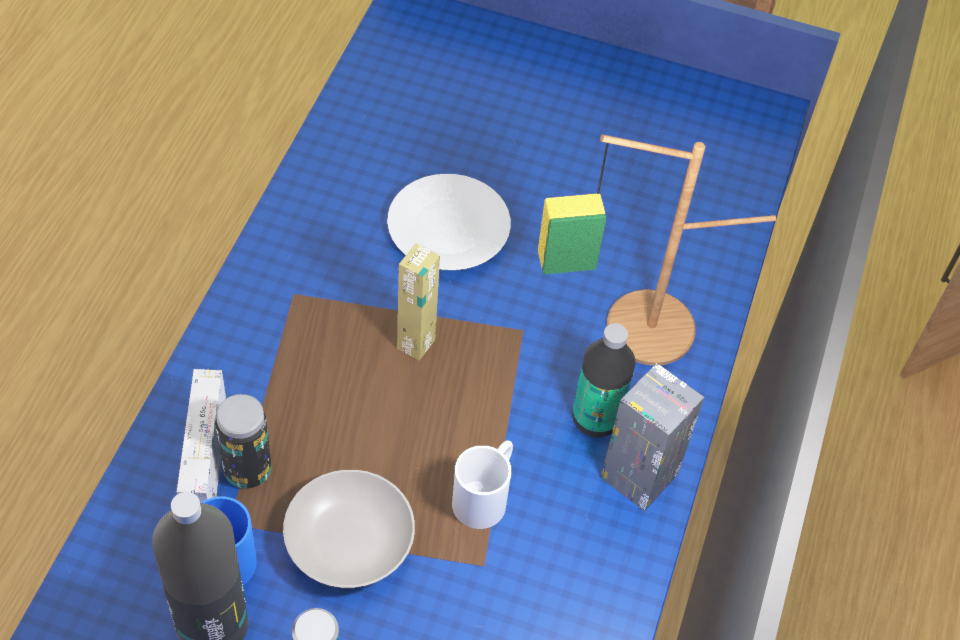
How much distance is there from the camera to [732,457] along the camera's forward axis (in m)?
2.86

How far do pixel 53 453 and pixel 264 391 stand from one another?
1.13 metres

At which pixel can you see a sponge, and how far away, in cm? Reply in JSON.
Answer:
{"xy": [571, 233], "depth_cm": 181.9}

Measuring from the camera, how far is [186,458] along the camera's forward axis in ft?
6.01

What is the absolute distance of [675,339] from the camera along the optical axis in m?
2.07

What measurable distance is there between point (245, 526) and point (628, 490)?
1.626 ft

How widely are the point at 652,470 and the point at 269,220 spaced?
70.3 centimetres

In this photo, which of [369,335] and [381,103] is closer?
[369,335]

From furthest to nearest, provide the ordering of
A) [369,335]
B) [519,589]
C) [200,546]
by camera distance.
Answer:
[369,335]
[519,589]
[200,546]

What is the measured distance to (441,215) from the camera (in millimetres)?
2189

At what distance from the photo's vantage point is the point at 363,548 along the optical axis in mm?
1869

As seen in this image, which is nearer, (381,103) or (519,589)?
(519,589)

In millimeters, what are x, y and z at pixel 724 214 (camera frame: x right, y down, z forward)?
(370, -160, 2228)

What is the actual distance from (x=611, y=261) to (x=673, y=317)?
13.5cm

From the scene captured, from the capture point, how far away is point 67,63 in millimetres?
3577

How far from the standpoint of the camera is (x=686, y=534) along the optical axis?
2938 millimetres

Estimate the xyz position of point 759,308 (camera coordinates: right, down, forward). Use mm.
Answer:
(621, -26, 3272)

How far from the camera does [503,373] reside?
2.04 m
